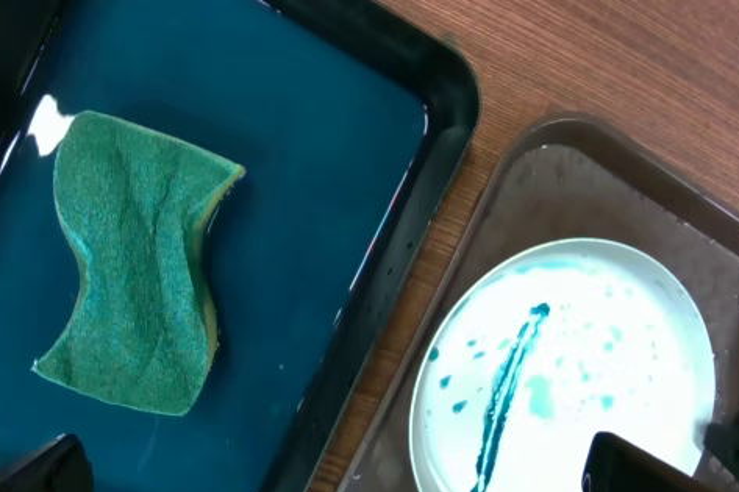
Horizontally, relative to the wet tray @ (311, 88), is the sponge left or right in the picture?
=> Left.
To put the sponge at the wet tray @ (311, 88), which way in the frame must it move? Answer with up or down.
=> Up.
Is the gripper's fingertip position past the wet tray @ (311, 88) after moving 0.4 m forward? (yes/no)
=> Yes.
